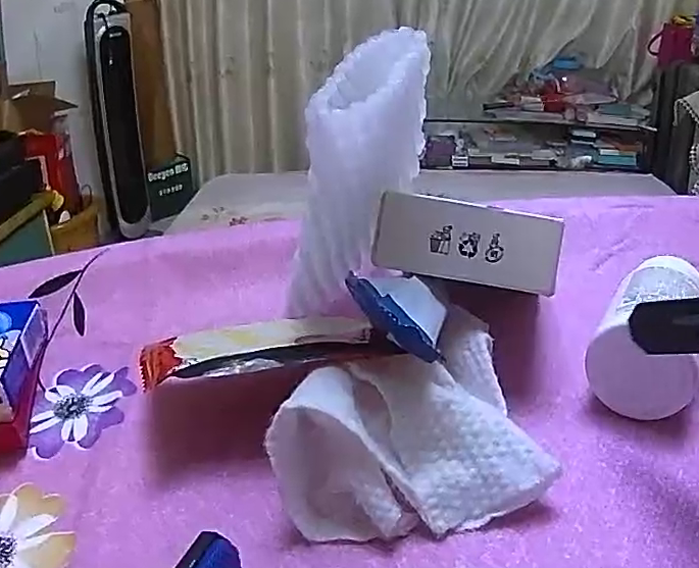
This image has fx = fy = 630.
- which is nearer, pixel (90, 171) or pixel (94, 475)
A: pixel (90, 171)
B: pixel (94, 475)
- B
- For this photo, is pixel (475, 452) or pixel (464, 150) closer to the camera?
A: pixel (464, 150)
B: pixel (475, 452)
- B
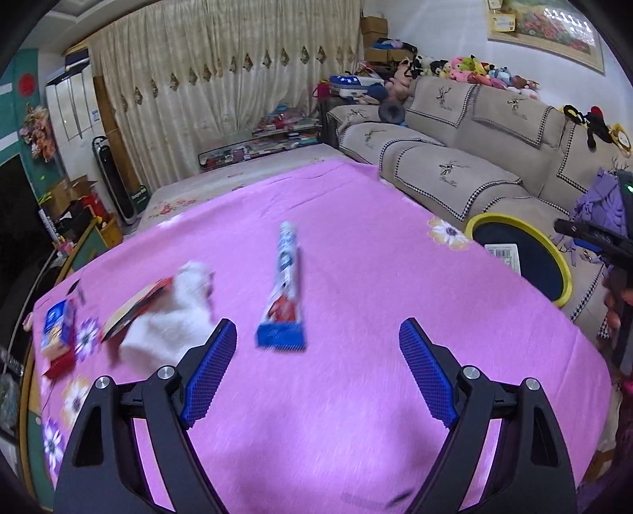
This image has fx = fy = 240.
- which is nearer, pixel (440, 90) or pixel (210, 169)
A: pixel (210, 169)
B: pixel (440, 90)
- B
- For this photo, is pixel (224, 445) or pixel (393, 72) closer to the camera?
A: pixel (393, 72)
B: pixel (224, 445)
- B
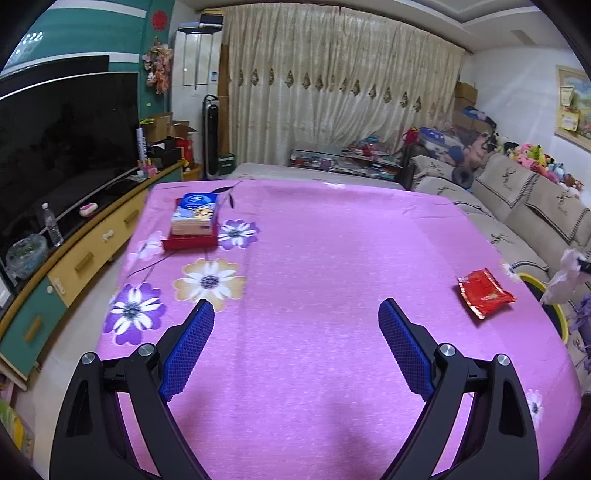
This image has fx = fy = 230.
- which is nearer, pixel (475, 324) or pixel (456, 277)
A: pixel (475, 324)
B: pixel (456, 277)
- A
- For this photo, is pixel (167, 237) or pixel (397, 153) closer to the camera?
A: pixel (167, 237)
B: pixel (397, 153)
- A
